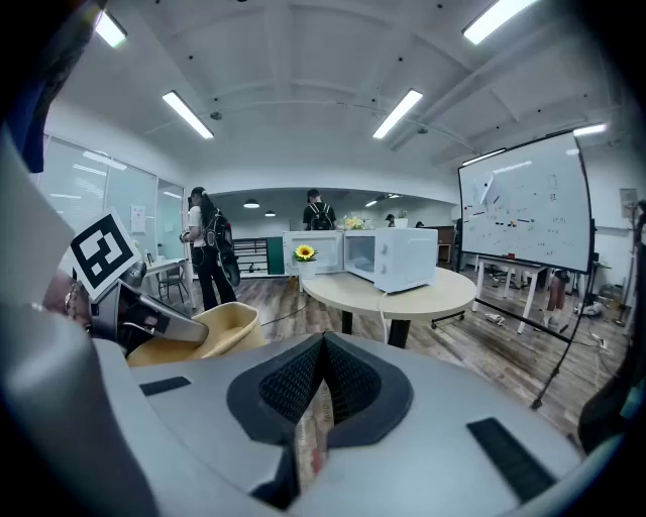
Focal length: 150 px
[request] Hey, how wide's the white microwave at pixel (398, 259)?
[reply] That'd be about 23.2 centimeters.
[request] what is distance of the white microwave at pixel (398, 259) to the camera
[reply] Somewhere near 52.1 centimeters.
